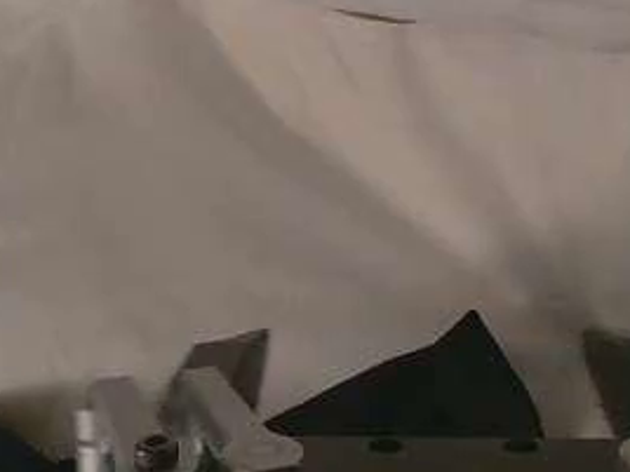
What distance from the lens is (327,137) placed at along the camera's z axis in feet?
0.857

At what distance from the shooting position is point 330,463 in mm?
136

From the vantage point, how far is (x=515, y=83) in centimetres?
20.6

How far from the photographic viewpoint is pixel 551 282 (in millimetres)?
186

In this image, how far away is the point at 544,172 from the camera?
0.193m

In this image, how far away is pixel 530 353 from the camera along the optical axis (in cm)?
18.7

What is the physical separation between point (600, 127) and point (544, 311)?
39 millimetres

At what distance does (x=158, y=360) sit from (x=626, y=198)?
14.5 centimetres

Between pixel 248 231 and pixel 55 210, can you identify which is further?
pixel 55 210

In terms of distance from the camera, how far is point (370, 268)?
0.751 ft

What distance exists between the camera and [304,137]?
0.269 meters

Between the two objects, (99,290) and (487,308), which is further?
(99,290)

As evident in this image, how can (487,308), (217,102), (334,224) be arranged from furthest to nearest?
(217,102) > (334,224) > (487,308)

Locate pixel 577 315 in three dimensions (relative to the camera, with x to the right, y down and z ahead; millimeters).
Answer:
(52, 16, 180)

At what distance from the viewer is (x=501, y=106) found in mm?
208

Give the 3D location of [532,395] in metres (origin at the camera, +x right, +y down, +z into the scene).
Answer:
(0.043, 0.031, 0.183)

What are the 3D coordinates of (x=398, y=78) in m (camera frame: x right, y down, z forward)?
(0.022, -0.042, 0.244)

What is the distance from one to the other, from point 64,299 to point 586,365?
0.609 ft

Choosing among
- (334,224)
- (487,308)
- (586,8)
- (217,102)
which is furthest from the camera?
(217,102)

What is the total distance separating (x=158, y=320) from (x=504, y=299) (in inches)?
4.62

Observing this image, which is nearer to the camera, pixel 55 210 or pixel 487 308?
pixel 487 308

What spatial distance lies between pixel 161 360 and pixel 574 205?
0.436 ft

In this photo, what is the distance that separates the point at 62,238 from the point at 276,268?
101 millimetres
